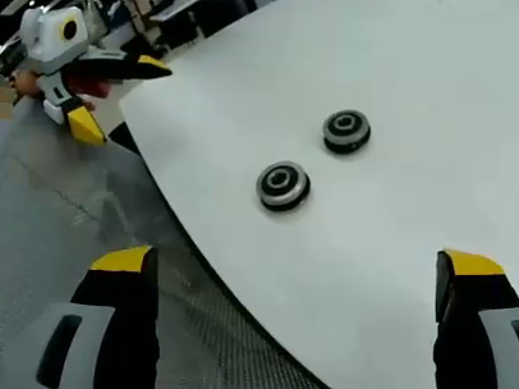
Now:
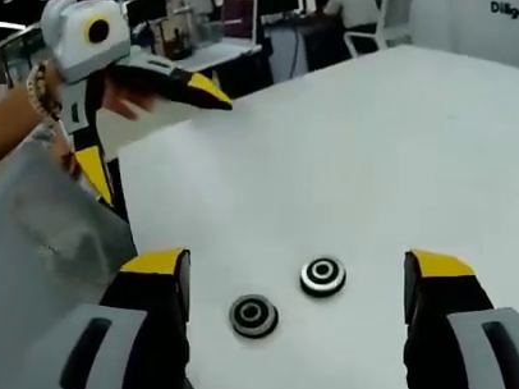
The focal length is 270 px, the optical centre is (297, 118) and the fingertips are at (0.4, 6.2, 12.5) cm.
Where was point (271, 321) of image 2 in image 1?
[301, 186]
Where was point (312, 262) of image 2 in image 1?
[333, 118]
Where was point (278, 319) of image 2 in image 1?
[308, 182]
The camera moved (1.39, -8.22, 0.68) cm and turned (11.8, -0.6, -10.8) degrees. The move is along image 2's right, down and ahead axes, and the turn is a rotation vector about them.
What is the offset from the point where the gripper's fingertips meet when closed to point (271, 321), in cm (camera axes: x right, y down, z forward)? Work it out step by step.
In image 1: (301, 186)
Lens distortion: too large to triangulate
Depth ≈ 18.1 cm
Right of the camera ≈ -2.2 cm
Down from the camera ≈ 17.1 cm
Offset = (right, down, depth) - fingertips = (-2.2, 17.1, 18.1) - (0.4, 6.2, 12.5) = (-2.6, 10.9, 5.6) cm
Between the fingers? no
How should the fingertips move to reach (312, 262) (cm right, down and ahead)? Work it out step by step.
In image 1: (333, 118)
Lens distortion: too large to triangulate
Depth ≈ 23.5 cm
Right of the camera ≈ 1.5 cm
Down from the camera ≈ 13.9 cm
Offset = (right, down, depth) - fingertips = (1.5, 13.9, 23.5) - (0.4, 6.2, 12.5) = (1.1, 7.7, 11.0) cm
Between the fingers? no
